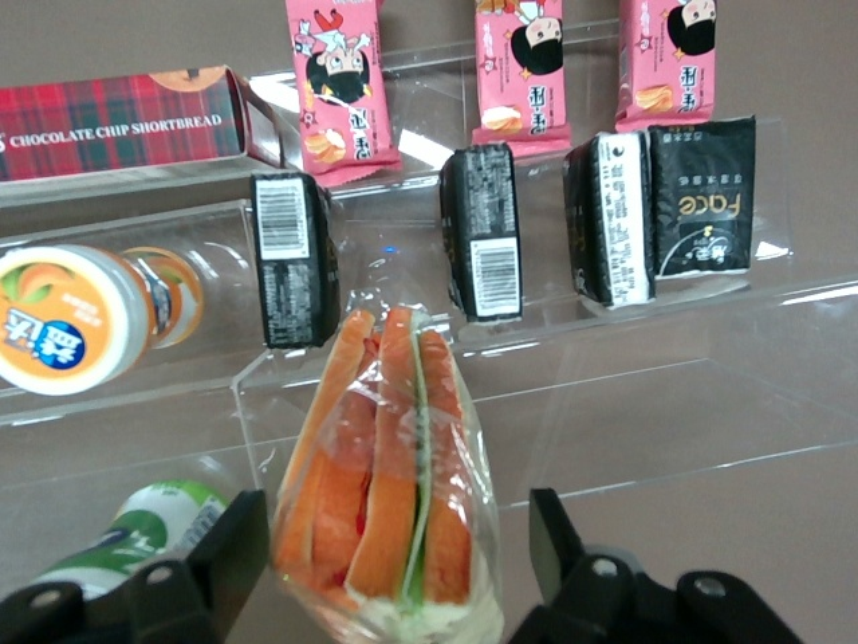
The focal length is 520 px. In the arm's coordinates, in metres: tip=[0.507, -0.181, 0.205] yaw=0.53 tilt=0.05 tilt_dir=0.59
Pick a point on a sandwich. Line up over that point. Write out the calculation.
Sandwich: at (389, 483)
Where the gripper would land: (402, 500)
Gap right in the image ~ -0.003 m
Gap up in the image ~ 0.013 m
Image right, in the arm's axes = (cos(yaw), sin(yaw)) = (cos(0.53), sin(0.53)) = (0.863, 0.506)
Image up, in the arm's axes = (-sin(yaw), cos(yaw)) = (-0.506, 0.863)
Move = gap right * image right + gap up * image up = -0.003 * (0.863, 0.506) + 0.013 * (-0.506, 0.863) = (-0.009, 0.010) m
New position = tip + move = (0.507, -0.181) + (-0.009, 0.010) = (0.498, -0.171) m
Distance to move = sqrt((-0.009)**2 + 0.010**2) = 0.013 m
Already lined up (within 0.02 m)? 0.013 < 0.02, so yes
